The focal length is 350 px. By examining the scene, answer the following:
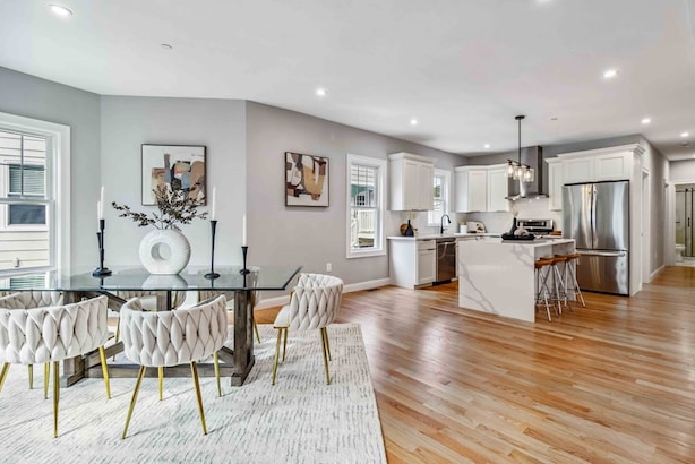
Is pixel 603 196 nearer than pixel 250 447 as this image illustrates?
No

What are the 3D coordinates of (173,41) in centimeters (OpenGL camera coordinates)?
(-143, 157, -291)

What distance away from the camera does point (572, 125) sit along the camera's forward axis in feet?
17.4

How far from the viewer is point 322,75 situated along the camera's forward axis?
3.60 metres

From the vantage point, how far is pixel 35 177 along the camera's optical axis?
12.3 ft

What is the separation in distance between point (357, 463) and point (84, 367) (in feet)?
7.00

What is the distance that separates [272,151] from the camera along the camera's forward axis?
4606mm

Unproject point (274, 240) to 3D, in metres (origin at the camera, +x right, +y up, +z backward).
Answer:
(-0.96, -0.11, -4.64)

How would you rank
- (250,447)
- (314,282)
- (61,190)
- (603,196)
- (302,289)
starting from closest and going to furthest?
(250,447)
(302,289)
(314,282)
(61,190)
(603,196)

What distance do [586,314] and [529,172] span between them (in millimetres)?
1934

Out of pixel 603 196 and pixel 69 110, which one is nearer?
pixel 69 110

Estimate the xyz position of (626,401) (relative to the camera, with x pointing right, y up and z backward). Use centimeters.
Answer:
(180, -109, -223)

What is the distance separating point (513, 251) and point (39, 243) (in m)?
5.29

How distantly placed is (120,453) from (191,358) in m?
0.53

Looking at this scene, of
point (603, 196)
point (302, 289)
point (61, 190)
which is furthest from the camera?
point (603, 196)

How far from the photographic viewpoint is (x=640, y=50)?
2.96 m

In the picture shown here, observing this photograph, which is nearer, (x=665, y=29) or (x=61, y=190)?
(x=665, y=29)

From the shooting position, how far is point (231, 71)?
3514 millimetres

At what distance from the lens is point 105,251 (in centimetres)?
412

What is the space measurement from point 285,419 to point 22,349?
144 cm

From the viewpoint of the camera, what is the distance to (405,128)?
5.68 m

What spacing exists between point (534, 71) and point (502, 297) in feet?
8.21

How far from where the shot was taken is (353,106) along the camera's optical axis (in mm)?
4611
